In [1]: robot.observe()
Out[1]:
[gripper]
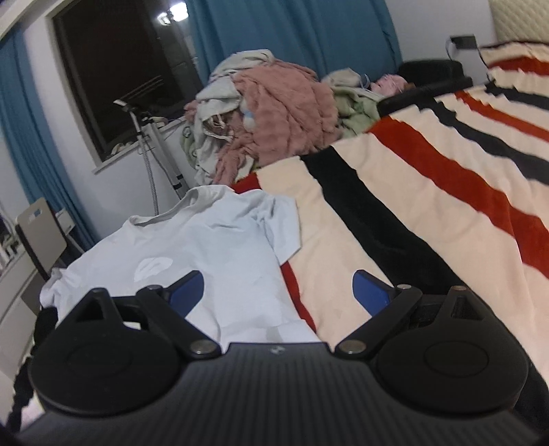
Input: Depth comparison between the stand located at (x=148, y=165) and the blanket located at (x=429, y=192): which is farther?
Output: The stand
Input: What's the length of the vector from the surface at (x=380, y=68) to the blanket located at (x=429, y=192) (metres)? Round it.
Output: 1.6 meters
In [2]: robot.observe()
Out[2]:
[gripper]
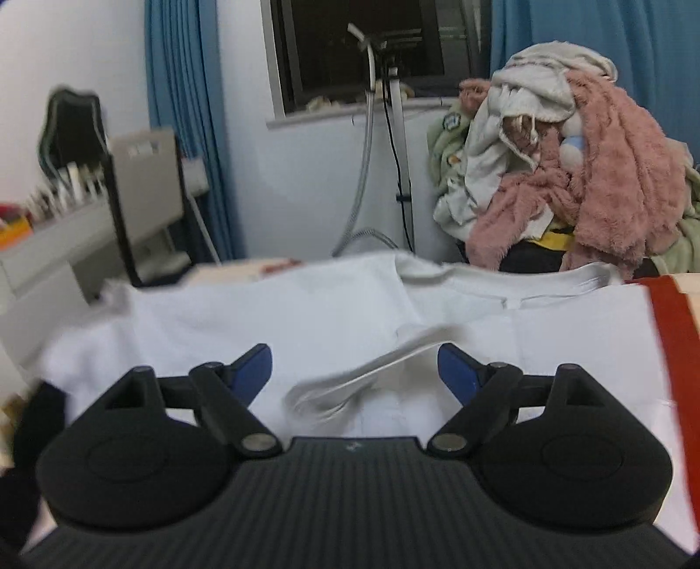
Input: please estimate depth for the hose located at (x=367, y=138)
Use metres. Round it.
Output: 1.1 meters
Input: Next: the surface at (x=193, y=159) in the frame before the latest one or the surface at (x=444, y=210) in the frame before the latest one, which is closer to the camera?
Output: The surface at (x=444, y=210) in the frame before the latest one
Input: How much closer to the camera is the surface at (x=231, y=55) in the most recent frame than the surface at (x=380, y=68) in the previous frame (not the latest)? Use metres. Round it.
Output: 0.3 meters
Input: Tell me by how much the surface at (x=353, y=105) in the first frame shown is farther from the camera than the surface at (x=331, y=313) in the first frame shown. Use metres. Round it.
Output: 0.9 meters
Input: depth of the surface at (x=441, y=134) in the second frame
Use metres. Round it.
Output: 1.1 meters
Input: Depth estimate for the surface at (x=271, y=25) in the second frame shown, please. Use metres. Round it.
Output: 1.2 meters
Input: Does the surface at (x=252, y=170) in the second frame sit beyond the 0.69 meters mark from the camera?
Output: Yes
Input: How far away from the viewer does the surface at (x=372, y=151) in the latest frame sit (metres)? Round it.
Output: 1.2 meters
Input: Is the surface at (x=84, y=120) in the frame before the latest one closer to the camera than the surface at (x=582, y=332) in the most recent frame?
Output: No
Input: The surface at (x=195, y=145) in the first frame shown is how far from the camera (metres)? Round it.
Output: 1.3 meters
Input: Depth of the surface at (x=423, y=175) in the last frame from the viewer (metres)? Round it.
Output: 1.2 meters
